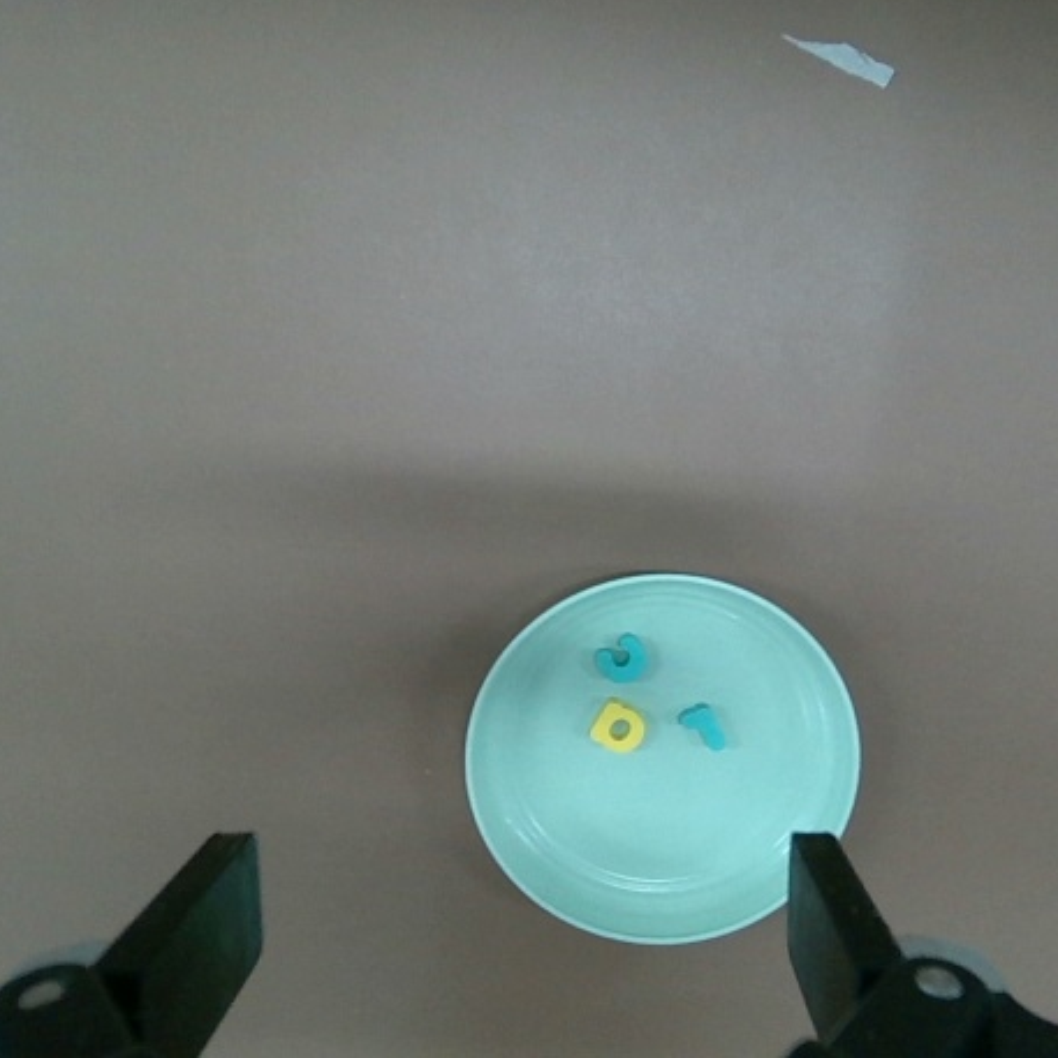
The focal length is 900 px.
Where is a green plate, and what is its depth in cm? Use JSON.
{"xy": [651, 843], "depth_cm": 47.6}
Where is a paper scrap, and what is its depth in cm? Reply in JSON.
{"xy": [846, 56], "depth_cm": 42.2}
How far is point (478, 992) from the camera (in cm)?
49.8
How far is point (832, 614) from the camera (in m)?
0.464
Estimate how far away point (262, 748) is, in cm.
47.7
